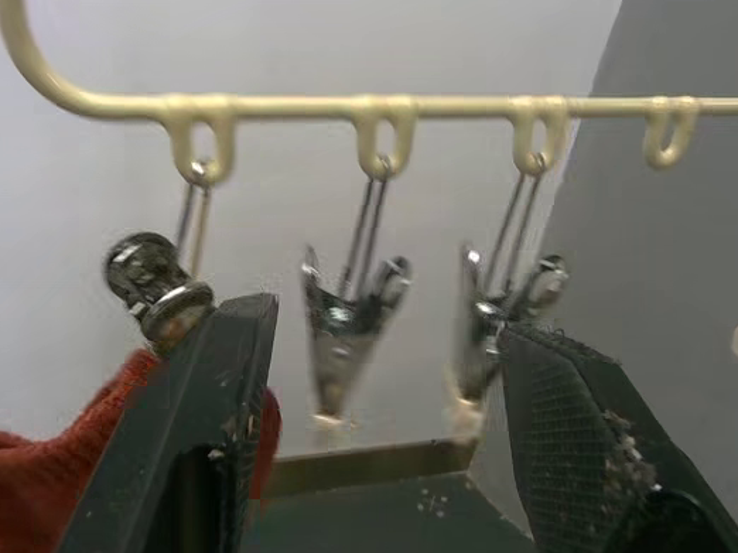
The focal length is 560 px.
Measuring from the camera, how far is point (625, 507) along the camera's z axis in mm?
66

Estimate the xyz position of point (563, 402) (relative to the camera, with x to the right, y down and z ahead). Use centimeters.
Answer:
(2.8, 1.8, 8.1)

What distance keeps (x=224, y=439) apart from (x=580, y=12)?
3.096 ft

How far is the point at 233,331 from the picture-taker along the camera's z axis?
8.1cm

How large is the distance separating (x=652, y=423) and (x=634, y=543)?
1.5 centimetres

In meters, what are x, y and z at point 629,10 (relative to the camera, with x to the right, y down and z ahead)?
(0.374, -0.382, 0.820)

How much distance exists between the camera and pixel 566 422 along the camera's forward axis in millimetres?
80

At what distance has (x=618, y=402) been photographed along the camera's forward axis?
0.246ft

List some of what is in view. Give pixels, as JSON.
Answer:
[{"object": "hanging red sock", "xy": [26, 507]}]

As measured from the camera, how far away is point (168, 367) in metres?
0.074

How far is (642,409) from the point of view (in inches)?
2.92

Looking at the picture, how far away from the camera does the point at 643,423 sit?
0.236 feet

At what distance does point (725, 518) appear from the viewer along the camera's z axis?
62 millimetres

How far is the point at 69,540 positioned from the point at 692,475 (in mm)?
70
